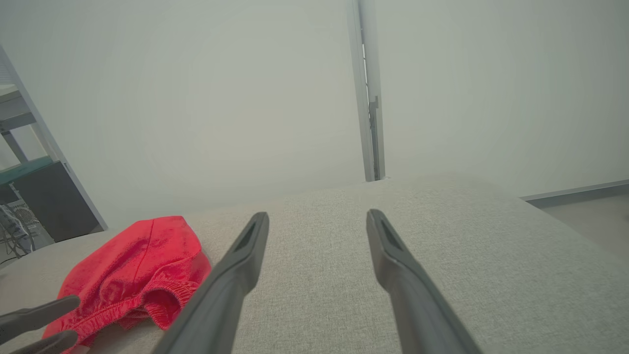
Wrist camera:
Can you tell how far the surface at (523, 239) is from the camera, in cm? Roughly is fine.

Approx. 28 cm

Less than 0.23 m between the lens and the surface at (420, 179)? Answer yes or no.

No

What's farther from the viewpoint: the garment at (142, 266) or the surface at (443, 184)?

The surface at (443, 184)

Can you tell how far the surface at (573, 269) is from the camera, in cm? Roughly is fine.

Approx. 23 cm

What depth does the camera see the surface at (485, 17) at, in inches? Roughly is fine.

Approx. 24 in

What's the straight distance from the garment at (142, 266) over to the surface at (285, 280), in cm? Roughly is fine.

Approx. 15 cm

